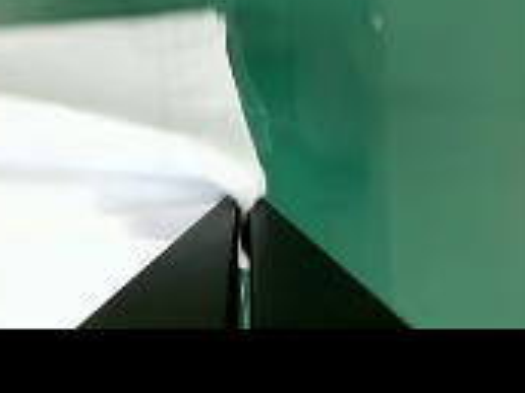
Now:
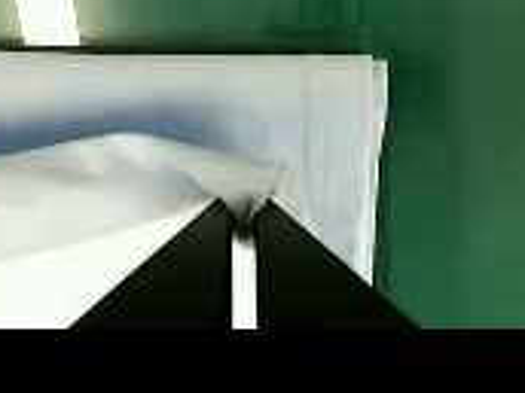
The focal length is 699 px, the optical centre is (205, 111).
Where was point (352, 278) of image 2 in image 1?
on the gripper
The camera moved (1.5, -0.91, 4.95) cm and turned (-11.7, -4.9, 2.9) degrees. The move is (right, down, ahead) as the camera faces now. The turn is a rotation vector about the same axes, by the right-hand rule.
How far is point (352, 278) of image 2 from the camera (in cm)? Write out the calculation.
Same point in image 1: it moves with the camera, so can't triangulate
Depth by eye ≈ 12.3 cm
